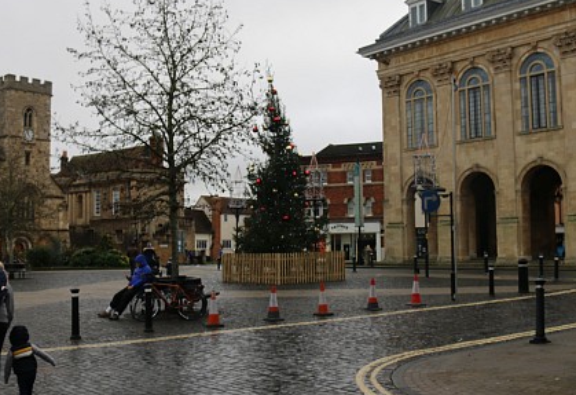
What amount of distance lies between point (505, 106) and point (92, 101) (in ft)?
85.9

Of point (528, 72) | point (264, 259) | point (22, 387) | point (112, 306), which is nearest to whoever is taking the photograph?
point (22, 387)

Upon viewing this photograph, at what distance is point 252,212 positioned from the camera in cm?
3134

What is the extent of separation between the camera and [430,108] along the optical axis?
45.3 metres

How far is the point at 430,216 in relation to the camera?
47.4 metres

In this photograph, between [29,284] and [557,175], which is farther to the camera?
[557,175]

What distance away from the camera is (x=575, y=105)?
126ft

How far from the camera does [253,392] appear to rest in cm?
874

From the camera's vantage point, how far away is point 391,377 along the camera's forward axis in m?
9.52

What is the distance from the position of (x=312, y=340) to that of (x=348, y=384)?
3.86 meters

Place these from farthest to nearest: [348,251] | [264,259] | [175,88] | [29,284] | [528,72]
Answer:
1. [348,251]
2. [528,72]
3. [29,284]
4. [264,259]
5. [175,88]

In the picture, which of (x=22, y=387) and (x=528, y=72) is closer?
(x=22, y=387)

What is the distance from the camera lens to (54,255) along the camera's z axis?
61390 mm

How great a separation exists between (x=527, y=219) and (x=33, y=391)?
35.9m

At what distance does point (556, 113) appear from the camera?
39.6m

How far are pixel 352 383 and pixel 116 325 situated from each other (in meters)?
8.07

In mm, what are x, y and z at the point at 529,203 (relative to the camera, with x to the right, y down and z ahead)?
(13789, 310, 41687)

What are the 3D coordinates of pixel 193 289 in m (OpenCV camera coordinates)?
(-2.24, 2.17, 17.38)

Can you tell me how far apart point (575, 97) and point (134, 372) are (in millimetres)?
34016

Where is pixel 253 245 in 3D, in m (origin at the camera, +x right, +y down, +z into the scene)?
(-1.41, 1.98, 30.24)

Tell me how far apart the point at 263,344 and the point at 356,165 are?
3943 cm

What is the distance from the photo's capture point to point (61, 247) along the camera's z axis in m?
69.7
